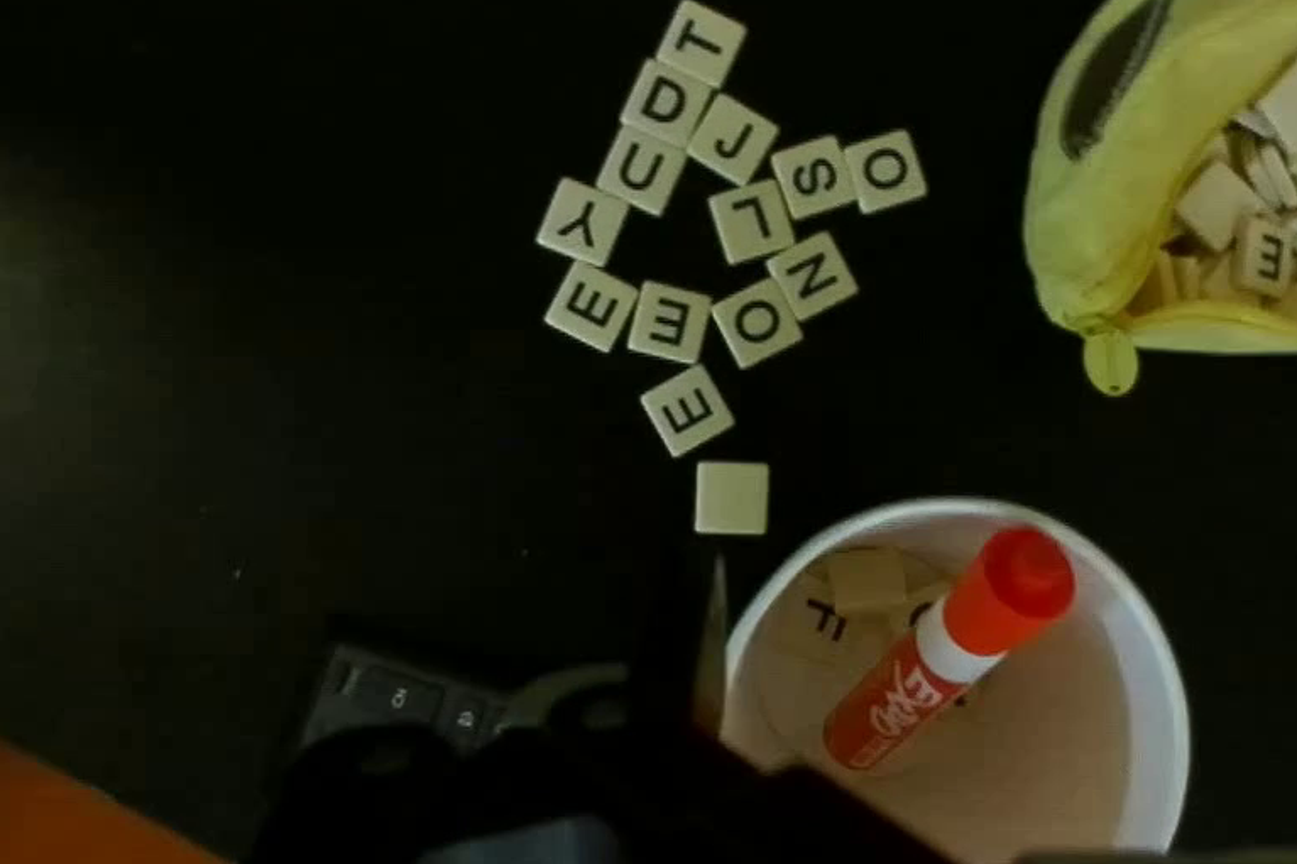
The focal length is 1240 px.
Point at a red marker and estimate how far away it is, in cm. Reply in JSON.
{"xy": [1013, 590], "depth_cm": 21.4}
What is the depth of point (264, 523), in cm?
31.4
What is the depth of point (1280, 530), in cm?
34.5
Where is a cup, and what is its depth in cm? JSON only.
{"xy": [1044, 768], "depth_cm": 27.3}
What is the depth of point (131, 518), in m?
0.310
